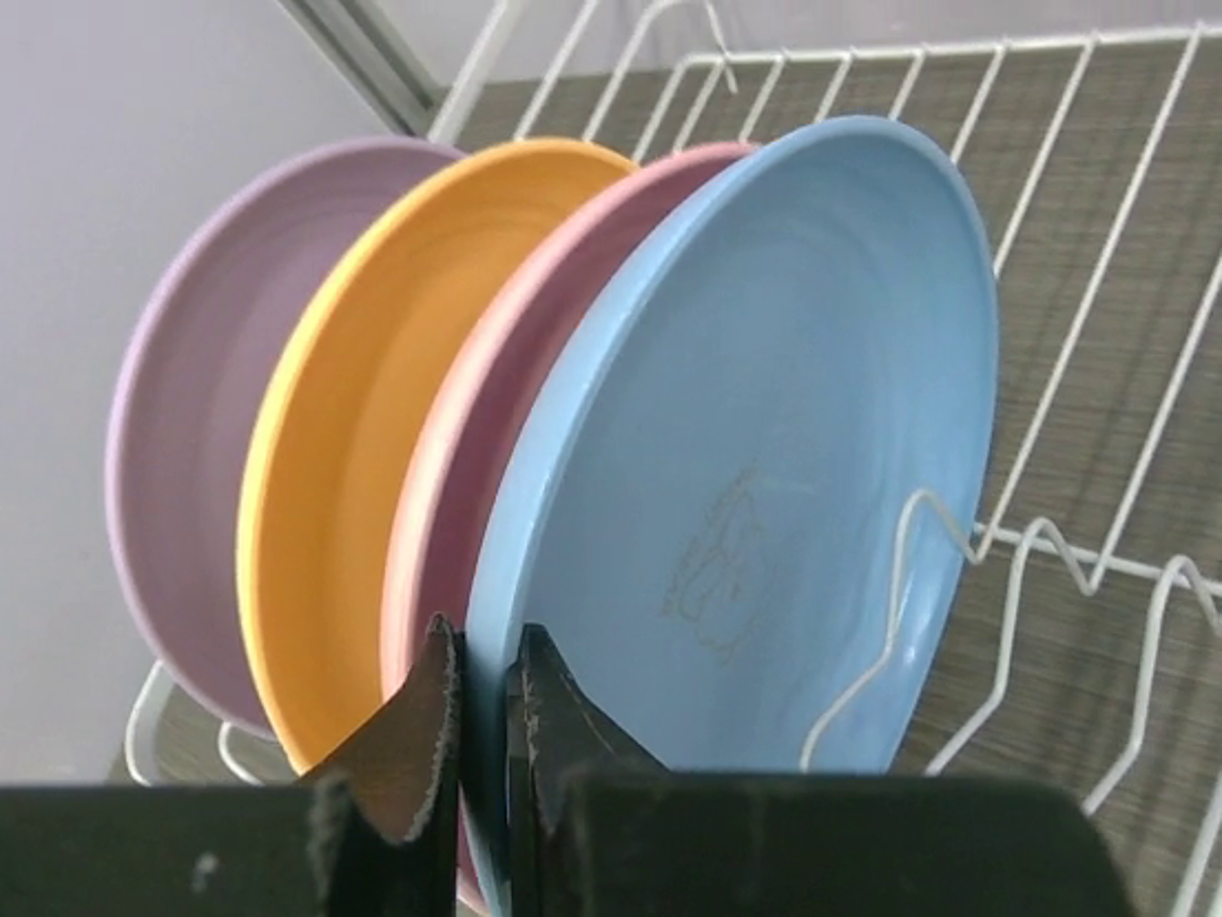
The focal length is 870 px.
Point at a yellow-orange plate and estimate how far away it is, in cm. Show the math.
Location: (377, 337)
Endpoints: (257, 686), (512, 145)
Size in pixels = √((512 - 257)² + (686 - 145)²) = 598 px
Physical size ≈ 14.1 cm
Distance from the camera = focal length · physical size / size in pixels = 870 · 14.1 / 598 = 20.5 cm
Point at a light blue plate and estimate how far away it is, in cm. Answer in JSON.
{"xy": [782, 366], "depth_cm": 17.7}
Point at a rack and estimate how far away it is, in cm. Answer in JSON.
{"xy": [722, 89], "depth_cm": 40.2}
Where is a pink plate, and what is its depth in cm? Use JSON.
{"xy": [501, 366], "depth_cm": 15.3}
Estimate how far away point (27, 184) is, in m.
0.396
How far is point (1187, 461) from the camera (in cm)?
26.3
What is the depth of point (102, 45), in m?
0.406
